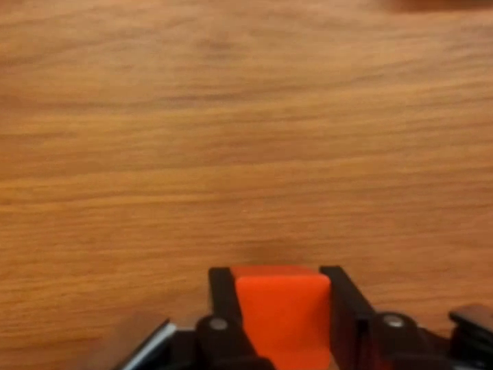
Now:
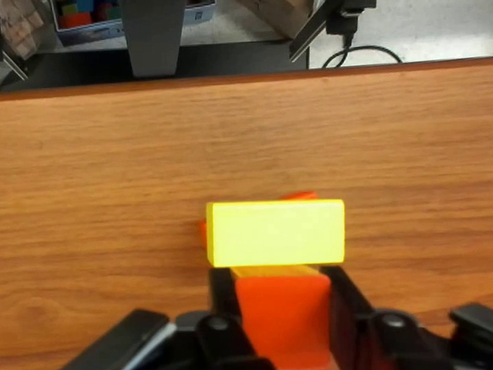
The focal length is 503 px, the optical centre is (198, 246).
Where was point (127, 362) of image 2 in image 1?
on the gripper
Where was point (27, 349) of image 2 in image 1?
[203, 97]
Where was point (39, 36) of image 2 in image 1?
out of view
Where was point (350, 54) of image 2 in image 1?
out of view
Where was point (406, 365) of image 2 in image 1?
on the gripper
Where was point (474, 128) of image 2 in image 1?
out of view
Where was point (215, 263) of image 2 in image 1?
moved
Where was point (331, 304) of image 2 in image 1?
on the gripper
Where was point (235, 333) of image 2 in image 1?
on the gripper
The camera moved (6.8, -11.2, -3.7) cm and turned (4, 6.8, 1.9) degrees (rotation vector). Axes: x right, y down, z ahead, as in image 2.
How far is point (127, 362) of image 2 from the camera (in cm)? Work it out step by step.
In image 1: it moves with the camera, so can't triangulate
Depth ≈ 10.9 cm
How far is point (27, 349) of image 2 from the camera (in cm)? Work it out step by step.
In image 1: (203, 97)
Lens distortion: small
Without the rotation = (203, 97) rotated by (-4, -6.8, -1.9) degrees = (139, 135)
Shift in y = 135 - 349 = -214 px
Pixels from centre = 135 - 246 = -111 px
Depth = (focal length * move down - pixels from centre * move ahead) / shift = (503 * (-11.2) - (-111) * (-3.7)) / (-214) = (-5633.6 - 410.7) / (-214) = -6044.3 / (-214) = 28.2 cm
